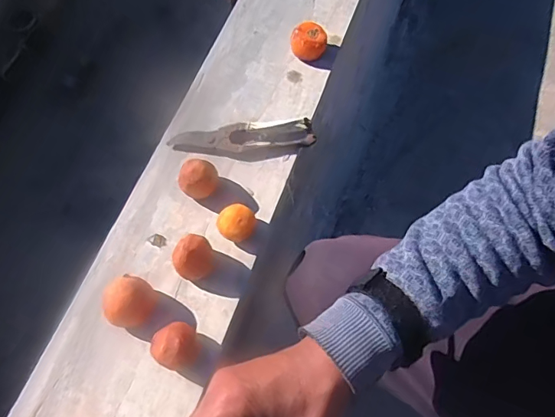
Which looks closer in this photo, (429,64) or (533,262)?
(533,262)

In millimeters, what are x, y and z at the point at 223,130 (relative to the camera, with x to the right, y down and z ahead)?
(-75, -107, 638)

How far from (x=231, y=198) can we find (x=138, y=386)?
250 millimetres

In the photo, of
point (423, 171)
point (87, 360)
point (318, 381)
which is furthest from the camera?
point (423, 171)

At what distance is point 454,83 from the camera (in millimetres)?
1073

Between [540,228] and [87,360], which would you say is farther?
[87,360]

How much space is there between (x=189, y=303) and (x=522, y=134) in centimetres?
85.4

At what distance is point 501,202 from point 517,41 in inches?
37.73

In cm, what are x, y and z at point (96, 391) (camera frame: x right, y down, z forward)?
(-20.2, 20.3, 50.8)

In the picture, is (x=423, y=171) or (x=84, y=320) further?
(x=423, y=171)

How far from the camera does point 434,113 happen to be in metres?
1.040

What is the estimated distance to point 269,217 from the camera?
59.5 cm

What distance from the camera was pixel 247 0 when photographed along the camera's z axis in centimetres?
76.0

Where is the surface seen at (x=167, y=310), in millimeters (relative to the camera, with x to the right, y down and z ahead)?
(-130, 120, 540)

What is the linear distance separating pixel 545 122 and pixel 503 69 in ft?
0.572

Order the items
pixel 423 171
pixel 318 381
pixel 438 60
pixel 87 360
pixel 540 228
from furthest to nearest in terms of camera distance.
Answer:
pixel 438 60 → pixel 423 171 → pixel 87 360 → pixel 540 228 → pixel 318 381

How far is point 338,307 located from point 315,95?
40.5 cm

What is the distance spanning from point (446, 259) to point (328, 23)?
510 millimetres

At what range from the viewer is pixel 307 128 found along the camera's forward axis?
643mm

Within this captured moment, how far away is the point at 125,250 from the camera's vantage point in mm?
581

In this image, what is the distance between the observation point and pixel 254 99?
0.678 m

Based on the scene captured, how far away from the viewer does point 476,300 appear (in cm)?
36.8

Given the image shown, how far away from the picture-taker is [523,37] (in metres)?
1.152
